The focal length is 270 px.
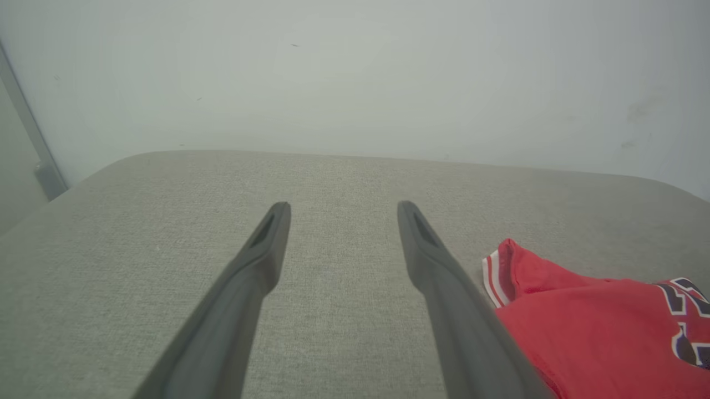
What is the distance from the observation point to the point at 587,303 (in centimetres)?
19.5

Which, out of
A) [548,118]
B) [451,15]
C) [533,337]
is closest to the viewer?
[533,337]

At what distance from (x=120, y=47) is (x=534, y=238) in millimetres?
786

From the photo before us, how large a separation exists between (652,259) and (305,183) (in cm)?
42.2

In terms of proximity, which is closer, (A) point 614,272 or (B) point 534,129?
(A) point 614,272

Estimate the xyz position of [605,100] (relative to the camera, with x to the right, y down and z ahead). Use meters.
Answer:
(0.589, -0.208, 0.619)

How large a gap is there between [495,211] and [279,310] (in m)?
0.28

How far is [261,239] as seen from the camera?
0.09 metres

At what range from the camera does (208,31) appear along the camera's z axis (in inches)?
20.52

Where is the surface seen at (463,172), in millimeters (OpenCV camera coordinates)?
(179, -27, 448)

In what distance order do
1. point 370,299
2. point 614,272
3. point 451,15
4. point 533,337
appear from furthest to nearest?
point 451,15 > point 614,272 > point 370,299 > point 533,337

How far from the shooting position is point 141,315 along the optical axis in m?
0.20

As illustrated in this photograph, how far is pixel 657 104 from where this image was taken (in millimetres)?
629

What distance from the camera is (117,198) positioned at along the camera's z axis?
1.055 feet

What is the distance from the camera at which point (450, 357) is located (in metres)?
0.06

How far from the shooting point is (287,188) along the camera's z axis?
1.179ft

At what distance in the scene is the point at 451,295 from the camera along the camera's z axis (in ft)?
0.22

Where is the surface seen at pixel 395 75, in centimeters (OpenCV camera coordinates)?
(8.6, -23.9, 57.6)

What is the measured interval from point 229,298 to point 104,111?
0.77m

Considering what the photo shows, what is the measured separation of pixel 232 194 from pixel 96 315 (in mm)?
175

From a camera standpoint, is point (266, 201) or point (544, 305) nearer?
point (544, 305)

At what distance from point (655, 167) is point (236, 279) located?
3.557 ft
